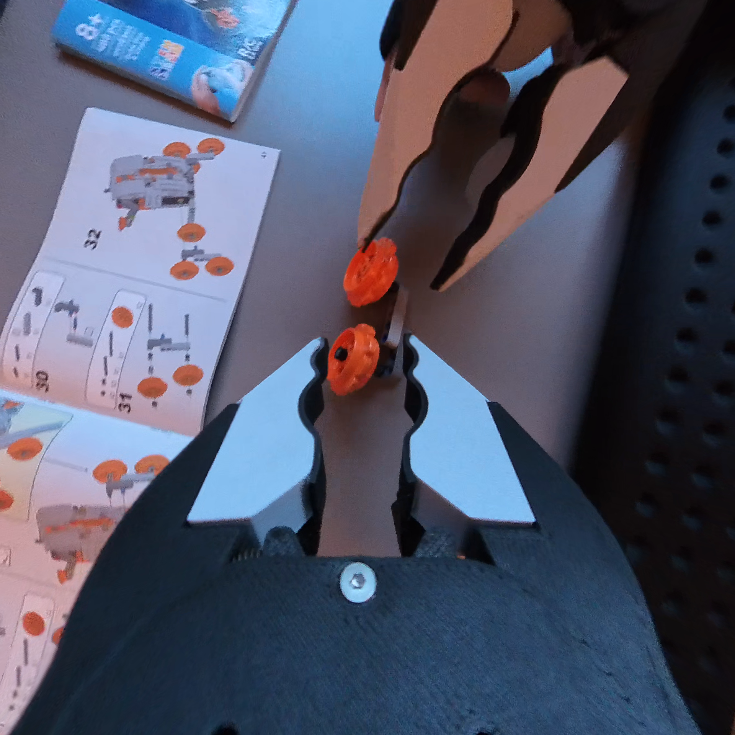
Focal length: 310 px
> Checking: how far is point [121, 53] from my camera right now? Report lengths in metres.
~0.190 m
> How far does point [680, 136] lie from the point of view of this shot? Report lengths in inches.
~6.8 in
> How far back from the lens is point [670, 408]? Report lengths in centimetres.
~15.9 cm
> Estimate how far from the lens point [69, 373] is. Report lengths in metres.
~0.177 m
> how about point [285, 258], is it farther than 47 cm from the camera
no
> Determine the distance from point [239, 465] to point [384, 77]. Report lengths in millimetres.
~180 mm
